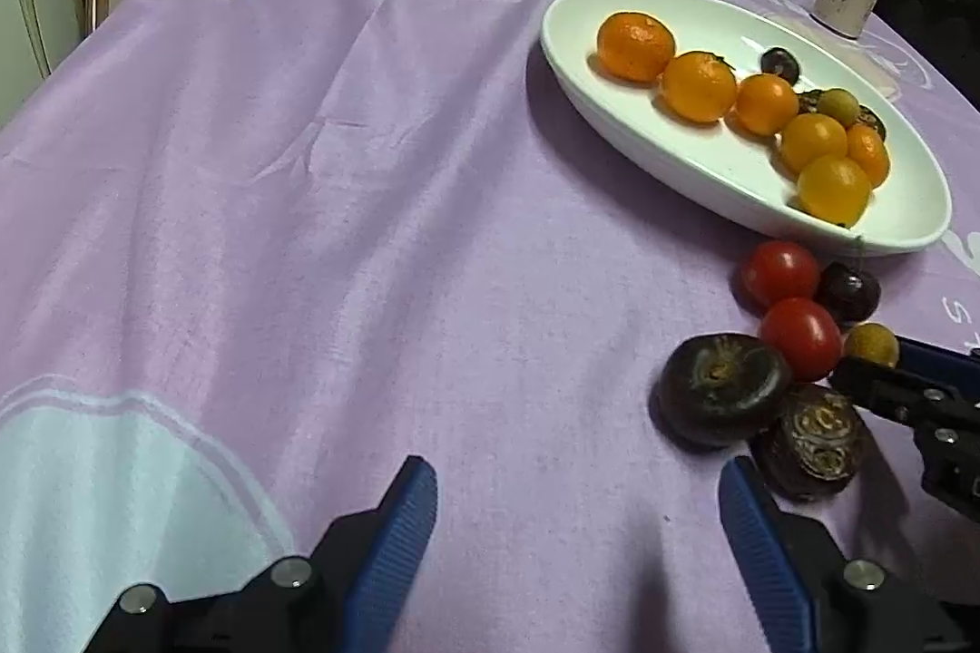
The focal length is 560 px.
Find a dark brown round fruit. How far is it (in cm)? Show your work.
Position in the image: (719, 394)
Edges: (666, 364), (776, 415)
Size in pixels = √((776 - 666)² + (415 - 364)²) = 121 px
True size ≈ 3.8 cm
Depth = focal length · true size / size in pixels = 560 · 3.8 / 121 = 17.6 cm
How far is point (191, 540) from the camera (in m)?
0.109
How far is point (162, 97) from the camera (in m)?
0.217
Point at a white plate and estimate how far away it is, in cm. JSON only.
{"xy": [920, 209], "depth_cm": 27.1}
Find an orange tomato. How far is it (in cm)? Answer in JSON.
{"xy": [769, 102], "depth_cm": 26.9}
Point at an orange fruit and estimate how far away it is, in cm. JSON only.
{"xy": [632, 42], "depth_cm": 26.9}
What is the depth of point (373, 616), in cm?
7.5
